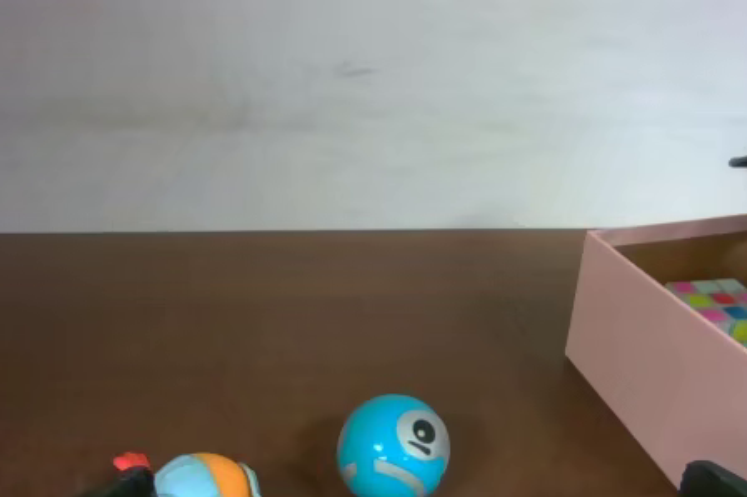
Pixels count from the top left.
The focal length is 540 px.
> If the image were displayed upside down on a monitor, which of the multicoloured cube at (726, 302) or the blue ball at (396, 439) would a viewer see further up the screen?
the blue ball
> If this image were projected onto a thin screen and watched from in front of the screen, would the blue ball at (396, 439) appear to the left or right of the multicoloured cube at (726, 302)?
left
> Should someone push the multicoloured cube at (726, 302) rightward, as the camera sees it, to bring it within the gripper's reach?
no
